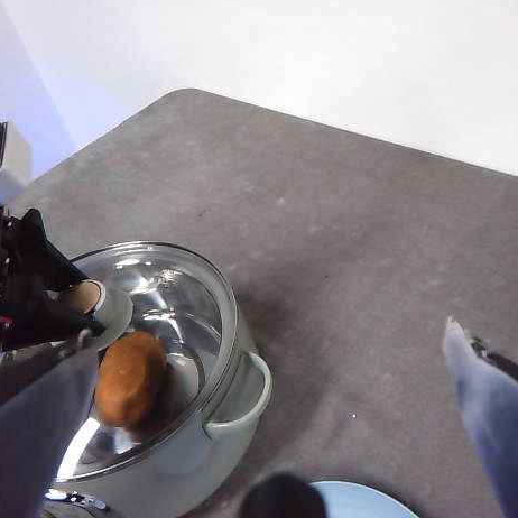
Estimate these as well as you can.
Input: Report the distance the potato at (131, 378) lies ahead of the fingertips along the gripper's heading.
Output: About 26.3 centimetres.
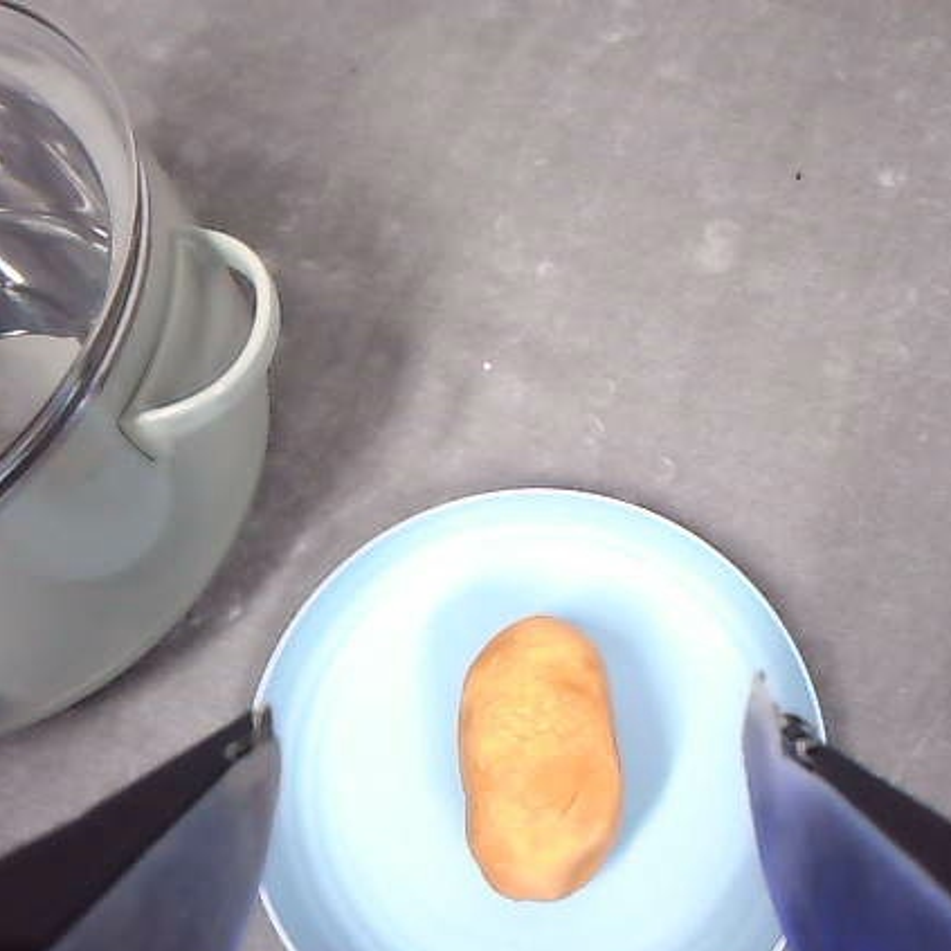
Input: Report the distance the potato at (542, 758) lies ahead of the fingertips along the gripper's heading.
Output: About 14.9 centimetres.
